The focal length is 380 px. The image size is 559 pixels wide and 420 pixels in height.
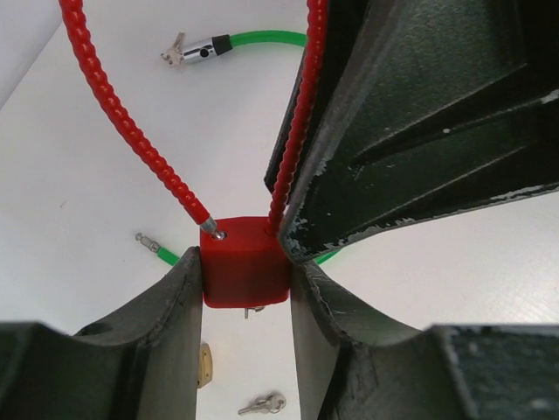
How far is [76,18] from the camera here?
88mm

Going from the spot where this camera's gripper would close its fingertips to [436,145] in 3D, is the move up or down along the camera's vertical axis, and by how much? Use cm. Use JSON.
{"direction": "up", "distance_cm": 3.5}

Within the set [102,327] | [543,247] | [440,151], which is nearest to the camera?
[102,327]

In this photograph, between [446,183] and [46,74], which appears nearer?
[446,183]

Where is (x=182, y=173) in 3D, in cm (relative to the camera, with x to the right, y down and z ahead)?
(-11.1, -4.2, 42.5)

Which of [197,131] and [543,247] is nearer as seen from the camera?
[543,247]

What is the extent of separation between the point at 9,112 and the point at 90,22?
0.17m

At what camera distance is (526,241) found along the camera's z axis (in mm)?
355

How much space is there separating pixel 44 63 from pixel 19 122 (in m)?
0.09

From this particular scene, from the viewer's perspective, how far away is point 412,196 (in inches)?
4.23

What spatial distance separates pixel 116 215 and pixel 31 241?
12.1 centimetres

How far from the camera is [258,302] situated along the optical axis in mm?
142

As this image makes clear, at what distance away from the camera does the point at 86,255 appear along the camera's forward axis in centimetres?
42.7

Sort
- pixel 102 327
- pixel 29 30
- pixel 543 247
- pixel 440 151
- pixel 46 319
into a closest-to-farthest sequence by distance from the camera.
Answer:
pixel 102 327
pixel 440 151
pixel 543 247
pixel 46 319
pixel 29 30

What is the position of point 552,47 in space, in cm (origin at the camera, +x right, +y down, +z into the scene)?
(5.7, -3.4, 8.2)

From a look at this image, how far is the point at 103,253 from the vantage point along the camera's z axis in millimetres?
424

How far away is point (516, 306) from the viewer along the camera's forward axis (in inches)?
13.68

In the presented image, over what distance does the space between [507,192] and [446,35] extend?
4.1cm

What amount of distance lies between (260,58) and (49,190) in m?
0.31

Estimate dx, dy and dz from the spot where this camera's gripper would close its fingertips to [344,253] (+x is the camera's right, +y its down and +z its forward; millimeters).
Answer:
(77, 25, 231)

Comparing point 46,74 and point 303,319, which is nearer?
point 303,319

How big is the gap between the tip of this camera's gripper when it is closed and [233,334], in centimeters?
26.2

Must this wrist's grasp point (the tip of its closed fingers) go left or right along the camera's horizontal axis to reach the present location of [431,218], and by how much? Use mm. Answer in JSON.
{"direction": "right", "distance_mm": 54}

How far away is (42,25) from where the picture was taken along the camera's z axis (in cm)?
48.7

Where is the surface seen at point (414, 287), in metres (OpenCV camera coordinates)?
(0.127, 0.073, 0.364)

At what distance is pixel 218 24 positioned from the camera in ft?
1.48

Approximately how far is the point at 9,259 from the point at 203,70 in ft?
1.11
